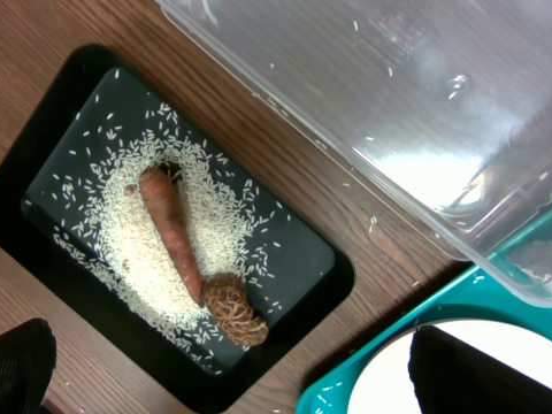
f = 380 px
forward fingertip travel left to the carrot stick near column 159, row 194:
19.8 cm.
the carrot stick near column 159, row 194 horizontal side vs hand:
Left.
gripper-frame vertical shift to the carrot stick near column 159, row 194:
4.8 cm down.
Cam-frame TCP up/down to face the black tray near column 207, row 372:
Down.
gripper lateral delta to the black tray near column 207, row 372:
2.4 cm to the left.
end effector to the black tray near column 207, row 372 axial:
17.4 cm.
